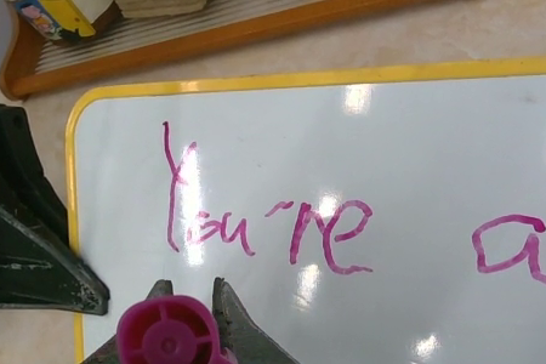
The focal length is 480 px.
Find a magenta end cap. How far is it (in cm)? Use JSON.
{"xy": [168, 341], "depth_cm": 7.8}
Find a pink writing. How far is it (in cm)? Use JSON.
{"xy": [529, 254], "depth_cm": 15.3}
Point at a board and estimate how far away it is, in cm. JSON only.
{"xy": [397, 217], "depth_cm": 17.1}
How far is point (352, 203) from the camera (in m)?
0.18
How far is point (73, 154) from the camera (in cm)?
24.6
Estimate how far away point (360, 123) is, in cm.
17.3
